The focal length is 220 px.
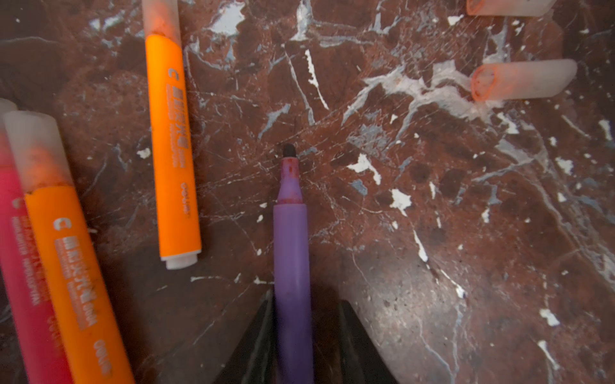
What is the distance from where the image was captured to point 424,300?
9.8 cm

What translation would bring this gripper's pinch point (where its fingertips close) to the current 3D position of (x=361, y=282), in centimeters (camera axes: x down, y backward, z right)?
(-1.2, -0.5, 2.6)

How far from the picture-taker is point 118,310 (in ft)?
0.324

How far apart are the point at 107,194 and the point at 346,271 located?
0.395ft

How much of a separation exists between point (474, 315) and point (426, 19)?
139 millimetres

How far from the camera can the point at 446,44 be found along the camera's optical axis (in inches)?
4.40

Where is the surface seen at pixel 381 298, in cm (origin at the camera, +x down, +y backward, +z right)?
(4.6, -9.9, 3.4)

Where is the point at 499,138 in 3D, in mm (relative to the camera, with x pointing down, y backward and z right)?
(-25, -106, 95)

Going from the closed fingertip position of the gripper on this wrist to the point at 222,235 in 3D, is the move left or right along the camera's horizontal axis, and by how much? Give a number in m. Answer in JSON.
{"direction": "left", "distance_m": 0.039}

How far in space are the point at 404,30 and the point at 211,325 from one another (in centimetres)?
16.6

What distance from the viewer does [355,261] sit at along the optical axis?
0.100m

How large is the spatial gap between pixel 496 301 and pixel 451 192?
5.0 cm

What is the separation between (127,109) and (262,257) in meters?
0.098

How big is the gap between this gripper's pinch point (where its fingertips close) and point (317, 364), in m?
0.022

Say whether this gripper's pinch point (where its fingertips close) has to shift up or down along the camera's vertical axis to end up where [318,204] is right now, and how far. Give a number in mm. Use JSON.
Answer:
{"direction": "up", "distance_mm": 45}

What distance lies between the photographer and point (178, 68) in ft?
0.334

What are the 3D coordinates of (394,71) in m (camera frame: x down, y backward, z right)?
(-0.058, -0.110, 0.045)

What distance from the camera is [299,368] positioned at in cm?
8.5

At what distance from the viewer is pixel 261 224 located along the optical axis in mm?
102

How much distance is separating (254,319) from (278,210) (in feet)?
0.130

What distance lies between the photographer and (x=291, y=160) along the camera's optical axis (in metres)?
0.098

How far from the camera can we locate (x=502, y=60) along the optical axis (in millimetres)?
111
